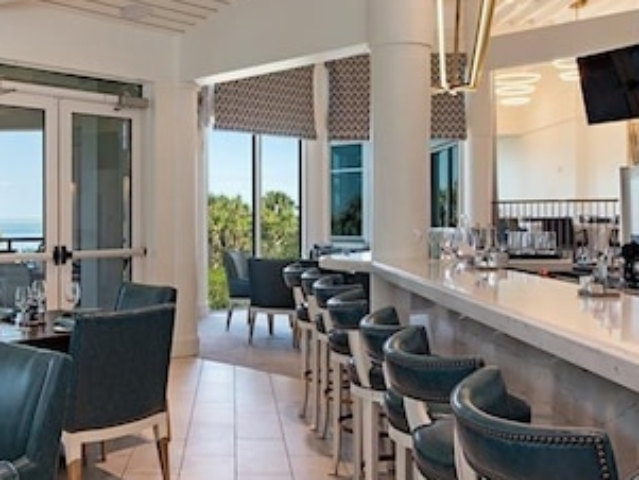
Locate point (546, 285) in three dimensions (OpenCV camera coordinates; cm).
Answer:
(90, 18, 320)

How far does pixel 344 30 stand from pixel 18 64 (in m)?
2.74

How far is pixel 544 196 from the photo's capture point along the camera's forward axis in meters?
14.9

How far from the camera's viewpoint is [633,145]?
40.8 ft

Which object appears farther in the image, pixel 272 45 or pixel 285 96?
pixel 285 96

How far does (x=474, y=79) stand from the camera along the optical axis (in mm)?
4412

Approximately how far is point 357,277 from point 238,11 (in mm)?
2555

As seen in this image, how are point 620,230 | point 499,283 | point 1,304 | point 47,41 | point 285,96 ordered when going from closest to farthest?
point 499,283
point 620,230
point 1,304
point 47,41
point 285,96

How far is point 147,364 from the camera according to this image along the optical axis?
12.3 feet

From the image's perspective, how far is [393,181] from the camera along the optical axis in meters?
4.81

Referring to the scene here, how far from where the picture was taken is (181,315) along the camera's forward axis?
719cm

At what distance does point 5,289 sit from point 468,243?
397cm

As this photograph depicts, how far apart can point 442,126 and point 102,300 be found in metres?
5.08

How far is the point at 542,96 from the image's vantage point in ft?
49.0

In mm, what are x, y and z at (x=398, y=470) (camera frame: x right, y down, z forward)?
(286, 876, 2976)

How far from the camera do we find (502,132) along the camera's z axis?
15.6 meters

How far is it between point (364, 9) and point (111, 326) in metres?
3.13

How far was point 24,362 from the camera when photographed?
91.7 inches

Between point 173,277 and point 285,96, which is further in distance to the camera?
point 285,96

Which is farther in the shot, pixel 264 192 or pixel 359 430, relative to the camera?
pixel 264 192

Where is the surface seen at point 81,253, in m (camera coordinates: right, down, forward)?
(-2.17, 0.13, 6.62)

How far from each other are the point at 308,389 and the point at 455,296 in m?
2.93

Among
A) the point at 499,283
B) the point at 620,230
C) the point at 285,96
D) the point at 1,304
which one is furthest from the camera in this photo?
the point at 285,96
